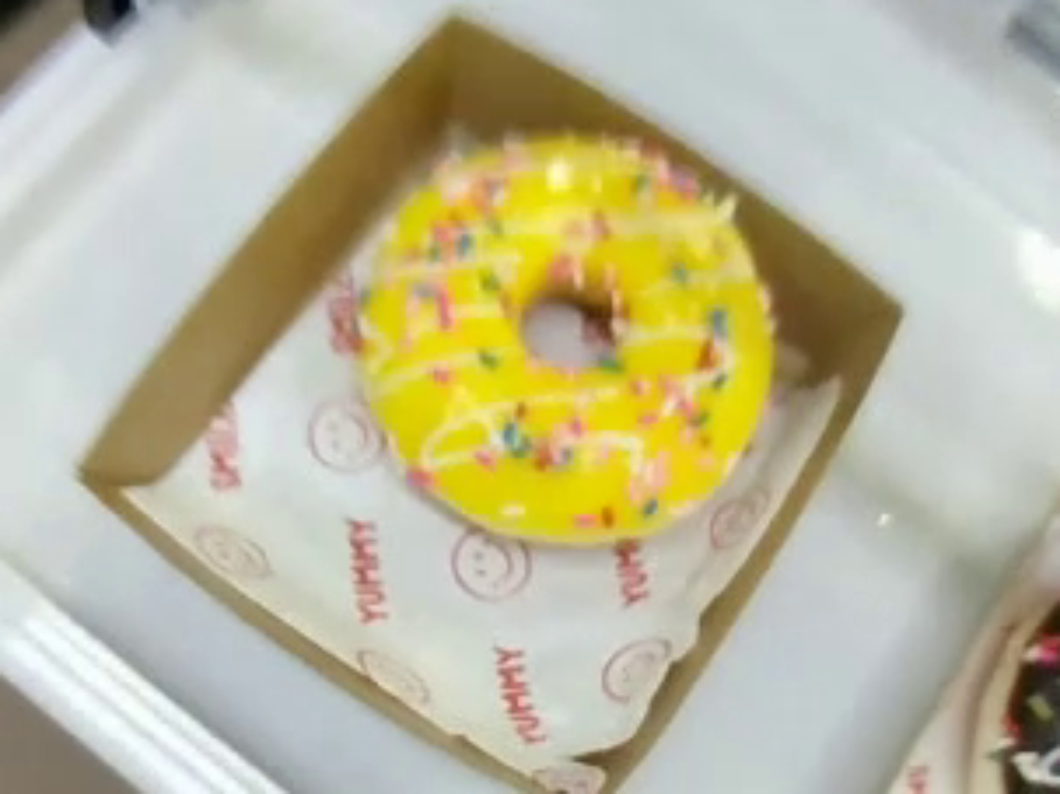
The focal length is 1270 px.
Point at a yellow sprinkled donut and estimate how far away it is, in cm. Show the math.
Location: (547, 452)
Endpoints: (365, 339), (771, 339)
Size in the image = 771 - 365 = 406 px
True size ~ 8.9 cm
Distance = focal length * true size / size in the image = 1270 * 8.9 / 406 = 27.8 cm
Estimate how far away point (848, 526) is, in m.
0.302
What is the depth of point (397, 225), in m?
0.275
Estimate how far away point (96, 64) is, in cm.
28.0
